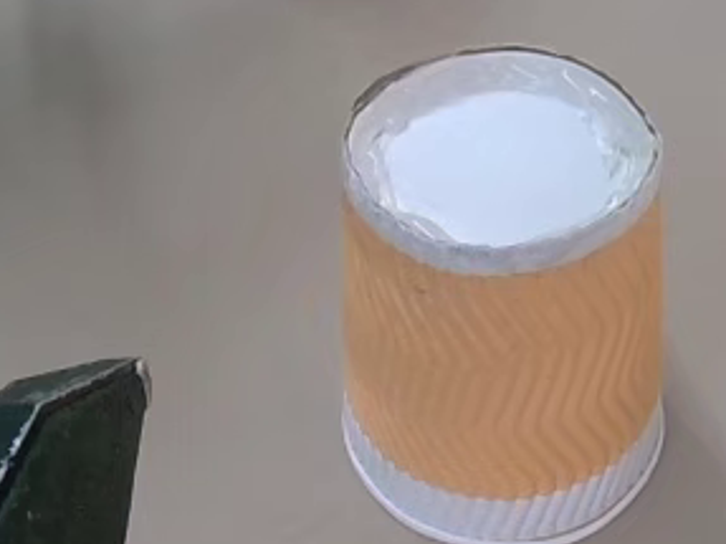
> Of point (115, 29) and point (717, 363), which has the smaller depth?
point (717, 363)
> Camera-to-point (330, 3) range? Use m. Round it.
0.36m
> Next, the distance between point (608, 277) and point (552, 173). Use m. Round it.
0.02m
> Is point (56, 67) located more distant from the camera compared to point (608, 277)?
yep
